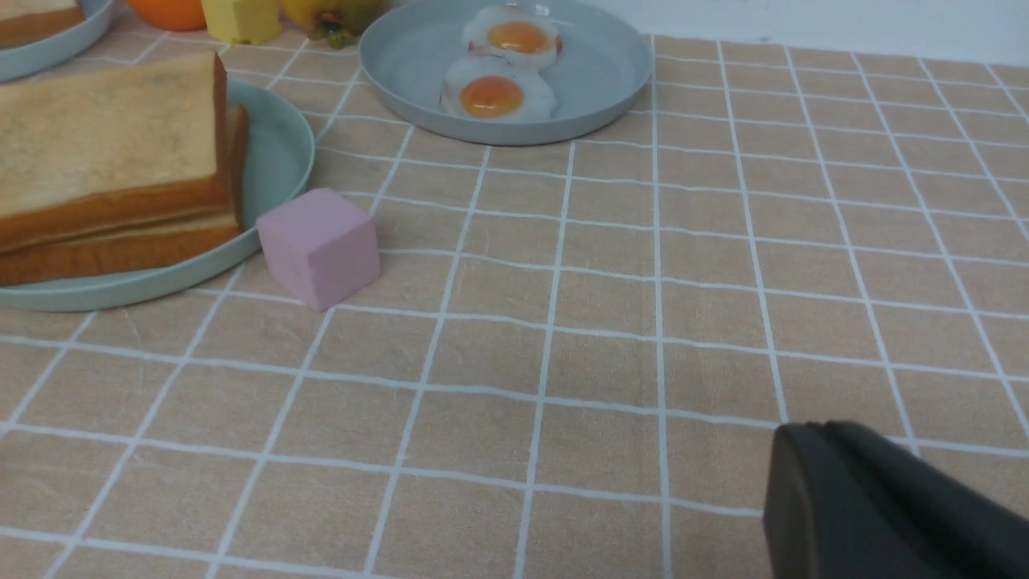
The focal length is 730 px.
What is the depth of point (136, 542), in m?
0.238
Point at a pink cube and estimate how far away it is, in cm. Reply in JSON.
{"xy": [316, 232], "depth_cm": 30.3}
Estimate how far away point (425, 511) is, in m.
0.251
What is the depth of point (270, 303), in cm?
31.9
